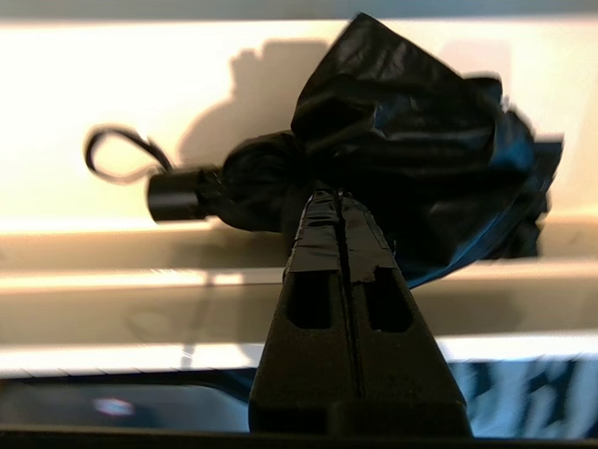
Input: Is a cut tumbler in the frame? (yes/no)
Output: No.
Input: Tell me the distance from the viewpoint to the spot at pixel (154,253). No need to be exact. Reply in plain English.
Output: In this image, the depth of the spot at pixel (154,253) is roughly 30 cm.
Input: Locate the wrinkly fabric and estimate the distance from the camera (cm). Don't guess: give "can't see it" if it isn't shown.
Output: (414,137), 20 cm
